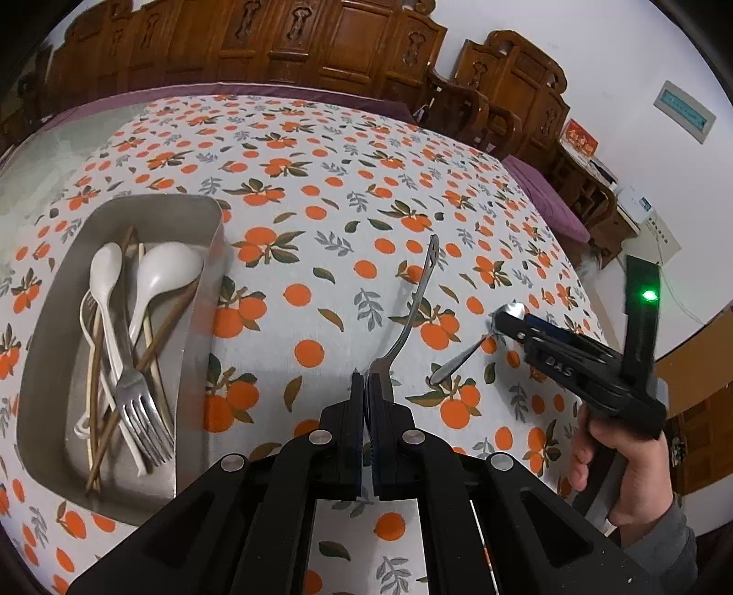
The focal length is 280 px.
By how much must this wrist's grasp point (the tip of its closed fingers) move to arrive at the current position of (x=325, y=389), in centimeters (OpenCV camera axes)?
(-2.7, 1.8, 5.2)

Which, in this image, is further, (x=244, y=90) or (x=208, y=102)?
(x=244, y=90)

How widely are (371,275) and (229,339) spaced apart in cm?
13.1

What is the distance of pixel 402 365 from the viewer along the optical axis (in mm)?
209

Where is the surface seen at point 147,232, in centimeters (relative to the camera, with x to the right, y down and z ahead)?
(-18.5, -6.7, 17.9)

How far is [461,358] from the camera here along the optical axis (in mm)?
230

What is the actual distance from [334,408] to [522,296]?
0.297m

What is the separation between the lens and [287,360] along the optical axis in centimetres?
18.5

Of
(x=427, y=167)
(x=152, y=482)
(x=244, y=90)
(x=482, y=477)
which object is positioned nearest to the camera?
(x=482, y=477)

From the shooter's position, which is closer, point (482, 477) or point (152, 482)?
point (482, 477)

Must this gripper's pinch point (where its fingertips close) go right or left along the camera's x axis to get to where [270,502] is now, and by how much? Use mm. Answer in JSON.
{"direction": "left", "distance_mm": 22}

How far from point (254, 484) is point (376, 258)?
0.735 ft

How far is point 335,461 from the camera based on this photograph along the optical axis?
0.074 metres

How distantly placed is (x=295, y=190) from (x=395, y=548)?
337 millimetres

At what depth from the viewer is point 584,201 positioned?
95.8cm

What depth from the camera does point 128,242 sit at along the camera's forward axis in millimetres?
169

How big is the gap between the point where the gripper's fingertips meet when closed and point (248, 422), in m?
0.084

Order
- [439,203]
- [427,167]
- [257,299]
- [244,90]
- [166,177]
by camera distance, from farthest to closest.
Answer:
[244,90]
[427,167]
[439,203]
[166,177]
[257,299]

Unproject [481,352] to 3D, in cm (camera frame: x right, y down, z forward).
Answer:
(10.5, 3.7, 24.1)

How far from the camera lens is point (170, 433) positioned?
12.7 cm

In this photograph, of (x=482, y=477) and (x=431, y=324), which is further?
(x=431, y=324)

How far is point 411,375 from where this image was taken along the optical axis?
0.682ft

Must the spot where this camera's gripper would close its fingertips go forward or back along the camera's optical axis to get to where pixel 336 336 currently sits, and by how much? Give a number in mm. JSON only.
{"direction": "forward", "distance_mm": 75}

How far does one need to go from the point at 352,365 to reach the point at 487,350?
0.429ft

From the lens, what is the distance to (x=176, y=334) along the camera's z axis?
16.4 cm

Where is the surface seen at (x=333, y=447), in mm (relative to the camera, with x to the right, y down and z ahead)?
(-10, 41, 77)

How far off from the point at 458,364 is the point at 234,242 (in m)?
0.219
